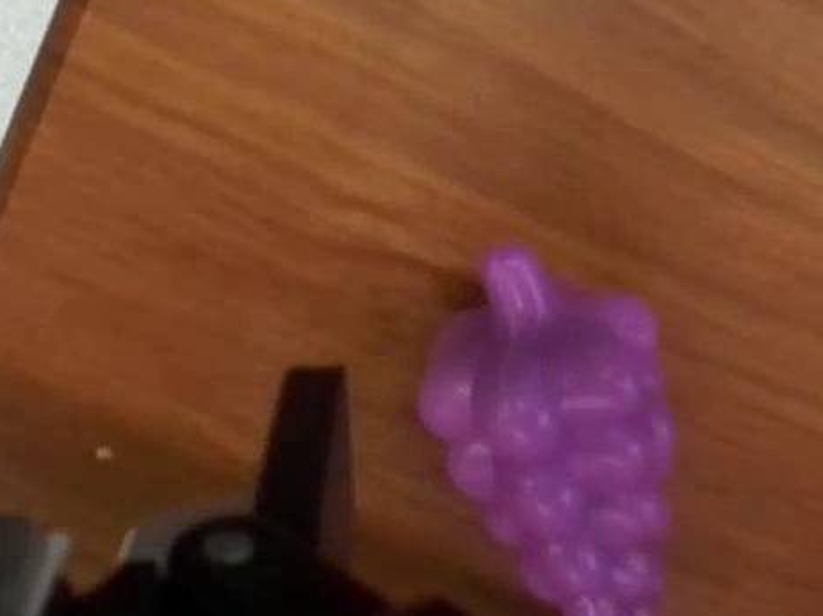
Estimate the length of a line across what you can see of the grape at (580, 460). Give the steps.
Real span ≈ 3.7 cm
Endpoints: (446, 455), (672, 465)
Span in pixels = √((672 - 446)² + (465 - 455)²) = 226 px
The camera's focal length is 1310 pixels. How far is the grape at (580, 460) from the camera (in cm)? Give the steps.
Depth = focal length · real span / span in pixels = 1310 · 3.7 / 226 = 21.4 cm
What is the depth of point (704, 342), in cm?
24.6
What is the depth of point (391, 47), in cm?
23.4
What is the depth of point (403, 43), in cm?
23.4
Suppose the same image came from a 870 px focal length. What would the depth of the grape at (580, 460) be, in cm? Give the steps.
Depth = focal length · real span / span in pixels = 870 · 3.7 / 226 = 14.2 cm
